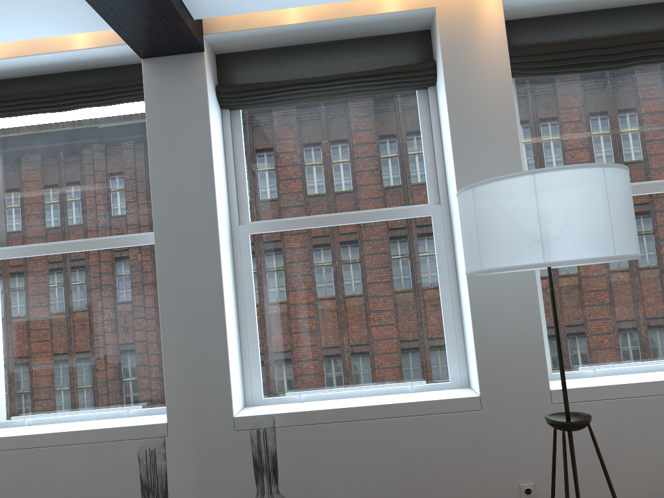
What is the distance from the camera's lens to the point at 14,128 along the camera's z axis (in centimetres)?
396

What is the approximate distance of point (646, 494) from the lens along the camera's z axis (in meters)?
3.20

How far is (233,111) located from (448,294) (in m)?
1.88

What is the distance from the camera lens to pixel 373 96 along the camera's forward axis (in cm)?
384

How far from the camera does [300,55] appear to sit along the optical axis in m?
3.80

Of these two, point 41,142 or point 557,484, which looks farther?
point 41,142

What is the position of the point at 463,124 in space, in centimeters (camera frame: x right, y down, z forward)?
(78, -74, 342)

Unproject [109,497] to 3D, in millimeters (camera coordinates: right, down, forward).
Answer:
(-1305, 1457, 3369)

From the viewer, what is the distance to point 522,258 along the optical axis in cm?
217

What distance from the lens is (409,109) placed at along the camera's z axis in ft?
12.5

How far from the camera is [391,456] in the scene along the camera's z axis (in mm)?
3297

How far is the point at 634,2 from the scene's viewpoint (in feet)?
12.0

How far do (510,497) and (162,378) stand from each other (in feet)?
7.35

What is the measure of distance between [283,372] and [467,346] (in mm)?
1174

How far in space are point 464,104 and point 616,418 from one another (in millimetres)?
2003

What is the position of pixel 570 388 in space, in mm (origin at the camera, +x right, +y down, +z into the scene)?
(1355, 794, 3269)

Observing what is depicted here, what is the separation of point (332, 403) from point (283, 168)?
5.07 ft

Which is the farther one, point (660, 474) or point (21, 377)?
point (21, 377)

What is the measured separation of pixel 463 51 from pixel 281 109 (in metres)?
1.23

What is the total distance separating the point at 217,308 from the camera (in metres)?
3.42
